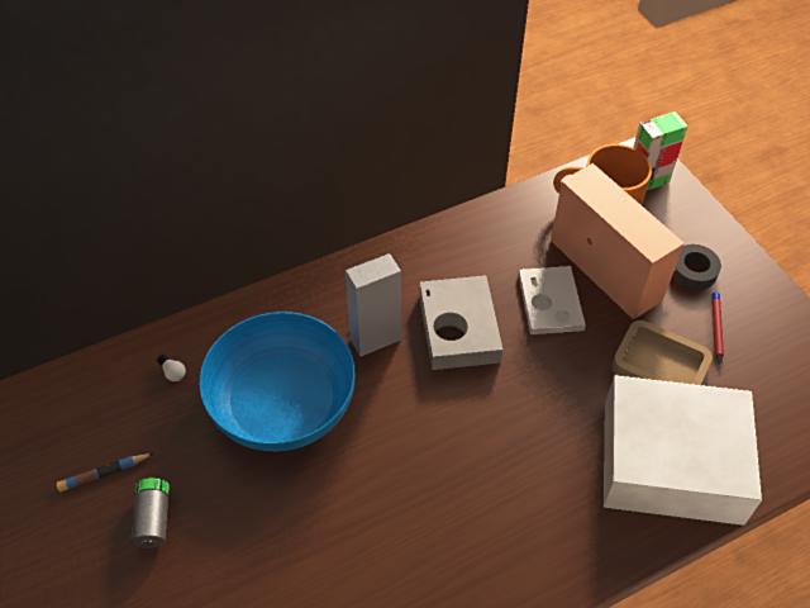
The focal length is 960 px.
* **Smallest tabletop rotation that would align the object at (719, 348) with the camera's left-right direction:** 82 degrees
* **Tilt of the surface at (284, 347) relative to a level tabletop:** 38 degrees
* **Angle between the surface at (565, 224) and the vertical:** 0 degrees
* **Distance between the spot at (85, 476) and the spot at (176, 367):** 149 mm
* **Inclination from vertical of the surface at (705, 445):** 90 degrees
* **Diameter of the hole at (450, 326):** 40 mm
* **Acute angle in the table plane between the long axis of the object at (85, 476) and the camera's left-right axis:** 23 degrees
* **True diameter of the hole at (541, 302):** 25 mm
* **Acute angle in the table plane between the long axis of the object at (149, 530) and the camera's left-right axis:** 85 degrees
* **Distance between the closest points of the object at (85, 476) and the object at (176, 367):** 87 mm
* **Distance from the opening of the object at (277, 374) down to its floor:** 46 mm
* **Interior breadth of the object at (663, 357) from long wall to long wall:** 56 mm
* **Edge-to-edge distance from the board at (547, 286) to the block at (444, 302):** 41 mm
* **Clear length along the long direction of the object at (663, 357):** 79 mm
